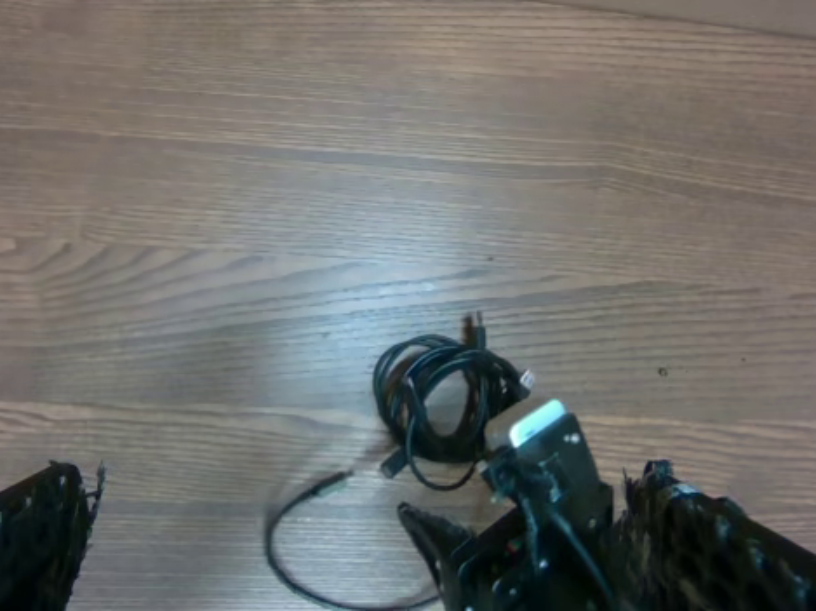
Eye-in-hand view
To line the gripper up with the coil at (x=439, y=399), it needs to move six centimetres right.
To be level with the coil at (x=439, y=399), the gripper must still advance thirty-one centimetres.
